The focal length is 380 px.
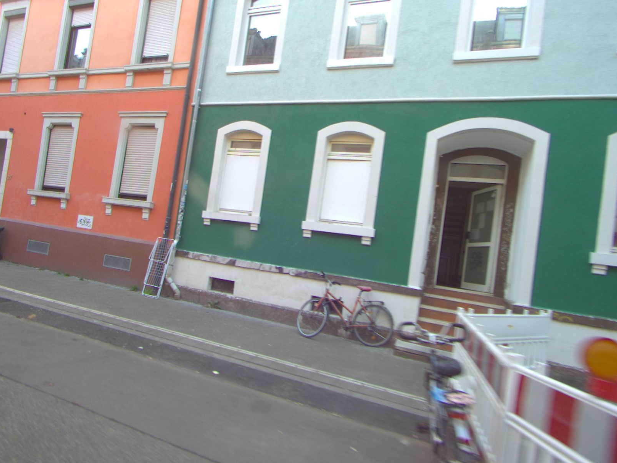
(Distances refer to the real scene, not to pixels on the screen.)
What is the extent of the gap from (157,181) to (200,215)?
152cm

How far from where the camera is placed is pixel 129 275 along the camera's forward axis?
870cm

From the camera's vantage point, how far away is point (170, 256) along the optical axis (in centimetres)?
813

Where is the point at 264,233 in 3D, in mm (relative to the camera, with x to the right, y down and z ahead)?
(-910, 44, 7800)

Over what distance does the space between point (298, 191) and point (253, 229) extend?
1.22m

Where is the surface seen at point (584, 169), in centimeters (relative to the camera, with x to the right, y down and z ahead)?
(424, -92, 614)

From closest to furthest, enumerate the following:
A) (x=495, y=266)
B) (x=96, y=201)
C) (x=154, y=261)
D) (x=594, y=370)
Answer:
(x=594, y=370), (x=495, y=266), (x=154, y=261), (x=96, y=201)

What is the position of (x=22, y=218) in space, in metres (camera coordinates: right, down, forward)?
(-8.02, -0.37, 10.28)

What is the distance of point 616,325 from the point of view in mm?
5756

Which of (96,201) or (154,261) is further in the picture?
(96,201)

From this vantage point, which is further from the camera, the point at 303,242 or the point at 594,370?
the point at 303,242

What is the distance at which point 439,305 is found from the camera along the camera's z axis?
7201 millimetres

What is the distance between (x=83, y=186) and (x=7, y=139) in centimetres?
355

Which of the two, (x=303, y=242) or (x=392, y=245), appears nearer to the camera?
(x=392, y=245)

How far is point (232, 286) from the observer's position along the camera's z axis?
7.99 m

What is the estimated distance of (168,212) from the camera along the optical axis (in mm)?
8507

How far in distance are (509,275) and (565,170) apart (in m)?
1.97

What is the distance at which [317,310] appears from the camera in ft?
22.2

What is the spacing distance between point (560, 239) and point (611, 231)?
2.18 feet

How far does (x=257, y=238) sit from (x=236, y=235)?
1.65ft

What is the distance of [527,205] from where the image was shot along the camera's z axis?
663 centimetres

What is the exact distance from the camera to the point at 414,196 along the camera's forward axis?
6900mm

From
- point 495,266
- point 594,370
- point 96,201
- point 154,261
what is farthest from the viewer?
point 96,201
